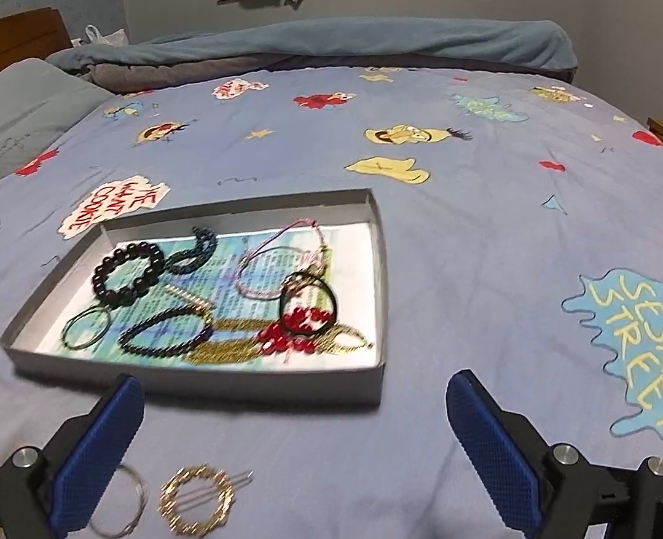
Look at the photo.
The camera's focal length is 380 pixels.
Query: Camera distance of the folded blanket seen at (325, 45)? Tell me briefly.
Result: Depth: 100.7 cm.
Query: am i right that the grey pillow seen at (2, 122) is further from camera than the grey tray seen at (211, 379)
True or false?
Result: True.
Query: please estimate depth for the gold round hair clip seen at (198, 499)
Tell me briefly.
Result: About 15.5 cm.
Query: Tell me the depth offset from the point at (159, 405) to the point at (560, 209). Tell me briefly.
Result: I'd say 14.1 cm.
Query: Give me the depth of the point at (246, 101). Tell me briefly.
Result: Looks like 77.3 cm.
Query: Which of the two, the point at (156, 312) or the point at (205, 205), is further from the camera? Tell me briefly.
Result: That's the point at (205, 205).
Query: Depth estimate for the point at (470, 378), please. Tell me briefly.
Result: Approximately 10.5 cm.
